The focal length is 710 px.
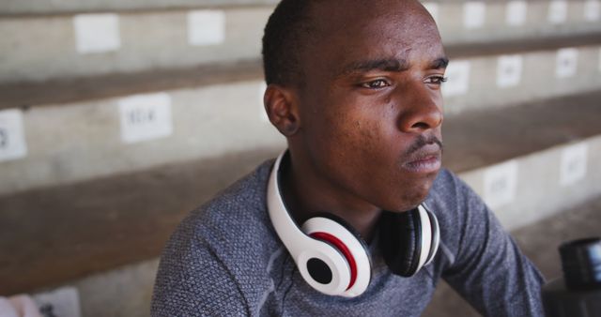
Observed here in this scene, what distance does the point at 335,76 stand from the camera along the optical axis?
0.75 meters

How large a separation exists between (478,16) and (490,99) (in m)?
0.37

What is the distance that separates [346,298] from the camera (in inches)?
32.6

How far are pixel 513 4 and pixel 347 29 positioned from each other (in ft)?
7.31

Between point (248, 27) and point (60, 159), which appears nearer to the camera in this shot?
point (60, 159)

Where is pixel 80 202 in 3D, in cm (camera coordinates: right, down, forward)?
(-49, 10, 156)

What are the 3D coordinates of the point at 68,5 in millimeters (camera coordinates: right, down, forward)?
(-643, -424, 1958)

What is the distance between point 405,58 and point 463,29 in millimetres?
2018

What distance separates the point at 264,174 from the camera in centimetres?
87

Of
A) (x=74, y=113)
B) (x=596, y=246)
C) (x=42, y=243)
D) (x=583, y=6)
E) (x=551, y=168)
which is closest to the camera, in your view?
(x=596, y=246)

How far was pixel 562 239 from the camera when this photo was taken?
6.26 ft

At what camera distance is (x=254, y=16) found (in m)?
2.17

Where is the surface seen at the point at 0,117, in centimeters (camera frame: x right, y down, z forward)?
(-65, -9, 154)

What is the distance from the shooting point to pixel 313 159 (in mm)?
808

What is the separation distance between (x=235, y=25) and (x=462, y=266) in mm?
1361

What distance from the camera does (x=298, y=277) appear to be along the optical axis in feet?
2.65

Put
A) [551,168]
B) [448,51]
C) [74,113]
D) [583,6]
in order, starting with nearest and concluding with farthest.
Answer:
[74,113] → [551,168] → [448,51] → [583,6]

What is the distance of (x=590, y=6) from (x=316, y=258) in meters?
2.77

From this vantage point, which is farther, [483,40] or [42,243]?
[483,40]

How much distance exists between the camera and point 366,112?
0.74 metres

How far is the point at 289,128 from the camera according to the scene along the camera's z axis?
82 cm

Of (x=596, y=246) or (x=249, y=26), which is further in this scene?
(x=249, y=26)

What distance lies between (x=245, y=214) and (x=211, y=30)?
1.38m
